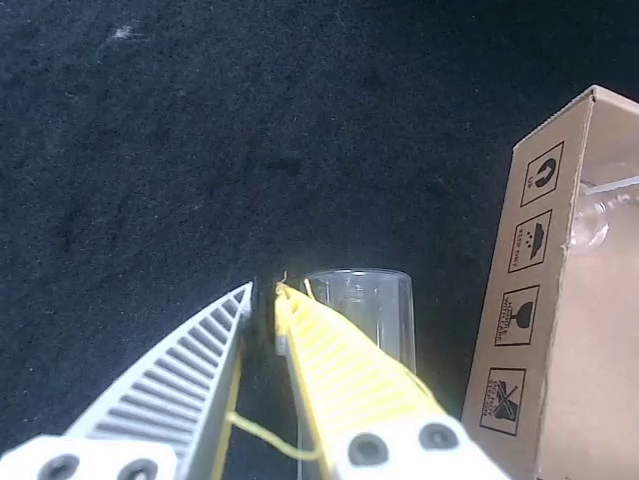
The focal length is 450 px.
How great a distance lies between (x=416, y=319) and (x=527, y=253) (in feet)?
0.178

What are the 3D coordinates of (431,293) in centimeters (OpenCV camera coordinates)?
(5.6, 2.7, 20.9)

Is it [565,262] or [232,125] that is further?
[232,125]

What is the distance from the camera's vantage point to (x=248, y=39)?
9.27 inches

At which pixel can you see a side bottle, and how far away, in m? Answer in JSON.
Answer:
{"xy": [360, 301], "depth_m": 0.155}

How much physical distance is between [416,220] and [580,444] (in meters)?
0.120

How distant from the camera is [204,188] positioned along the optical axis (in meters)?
0.207

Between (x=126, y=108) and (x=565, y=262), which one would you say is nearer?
(x=565, y=262)

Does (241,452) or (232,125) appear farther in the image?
(232,125)

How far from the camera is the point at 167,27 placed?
230mm

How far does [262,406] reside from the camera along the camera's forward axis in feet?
0.600

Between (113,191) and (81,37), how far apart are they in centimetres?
8.3

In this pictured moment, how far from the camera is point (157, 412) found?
88 mm

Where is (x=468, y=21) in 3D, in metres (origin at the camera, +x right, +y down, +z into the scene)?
(0.091, -0.123, 0.262)

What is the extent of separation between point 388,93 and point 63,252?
0.567 feet

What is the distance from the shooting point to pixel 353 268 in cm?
20.6

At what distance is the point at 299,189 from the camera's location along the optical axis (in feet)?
0.702

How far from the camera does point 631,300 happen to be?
8.78 inches
